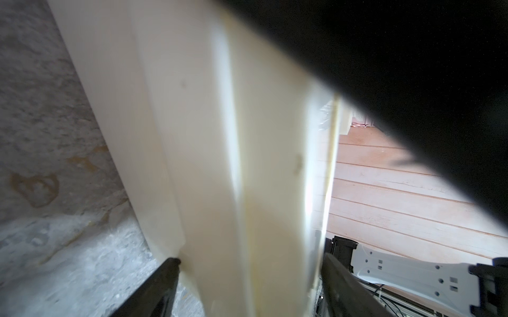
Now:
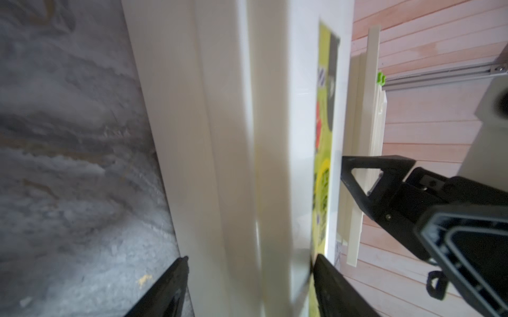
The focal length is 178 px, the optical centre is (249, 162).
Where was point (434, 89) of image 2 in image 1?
out of view
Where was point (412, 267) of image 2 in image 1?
[394, 179]
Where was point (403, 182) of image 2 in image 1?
moved
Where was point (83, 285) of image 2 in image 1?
out of view
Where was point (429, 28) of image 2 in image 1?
out of view
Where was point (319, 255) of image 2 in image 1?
on the gripper
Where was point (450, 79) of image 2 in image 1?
out of view
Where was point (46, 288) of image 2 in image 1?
out of view
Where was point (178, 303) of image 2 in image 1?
on the gripper
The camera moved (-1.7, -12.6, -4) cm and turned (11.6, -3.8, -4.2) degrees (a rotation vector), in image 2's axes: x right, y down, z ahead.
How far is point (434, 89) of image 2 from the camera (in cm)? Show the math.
In image 1: out of view, so can't triangulate
Estimated depth ≈ 61.3 cm
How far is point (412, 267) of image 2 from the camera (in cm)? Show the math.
In image 1: (394, 179)
Lens distortion: small, but non-square pixels can throw off triangulation
Estimated depth ≈ 60.9 cm
